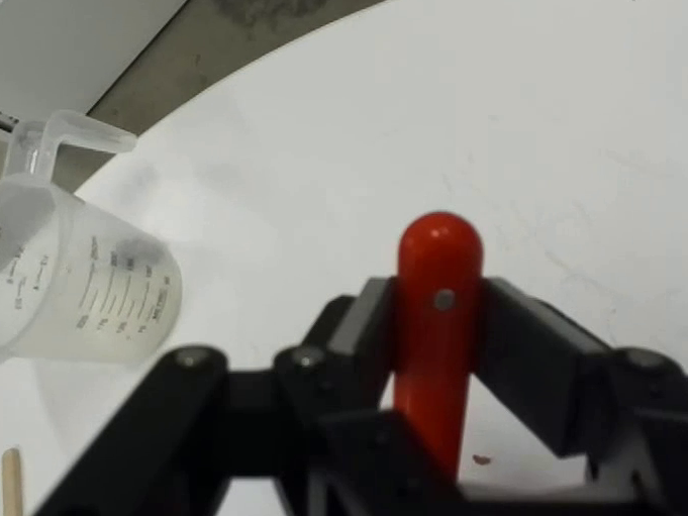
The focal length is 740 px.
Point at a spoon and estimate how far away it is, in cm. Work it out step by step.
Location: (439, 251)
Opposite edges: (398, 342), (474, 348)
Size in pixels = √((474 − 398)² + (348 − 342)²) = 76 px
True size ≈ 1.6 cm
Distance = focal length × true size / size in pixels = 740 × 1.6 / 76 = 15.6 cm
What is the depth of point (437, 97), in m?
0.32
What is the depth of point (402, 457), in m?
0.09
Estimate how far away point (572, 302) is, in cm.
26.2
